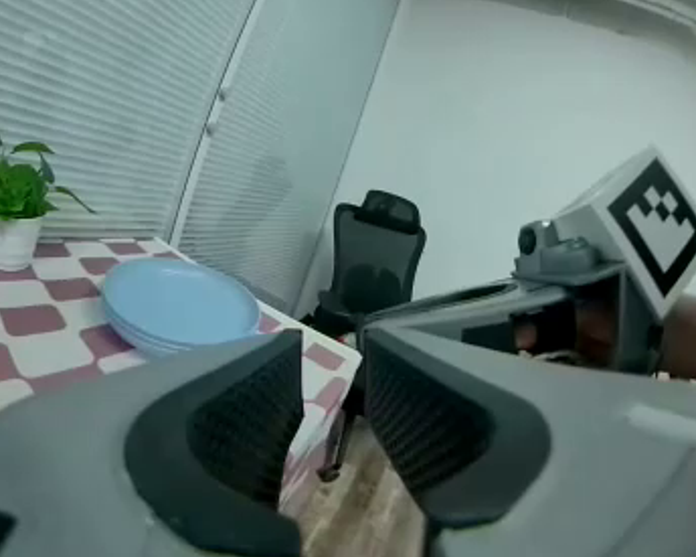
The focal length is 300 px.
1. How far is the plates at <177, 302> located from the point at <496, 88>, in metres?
1.958 m
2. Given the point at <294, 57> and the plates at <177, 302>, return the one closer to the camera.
the plates at <177, 302>
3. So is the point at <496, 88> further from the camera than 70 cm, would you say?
yes
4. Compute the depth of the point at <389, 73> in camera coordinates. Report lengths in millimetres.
1582 mm
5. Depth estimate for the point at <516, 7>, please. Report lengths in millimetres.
1359 mm
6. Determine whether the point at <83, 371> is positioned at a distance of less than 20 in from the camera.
yes
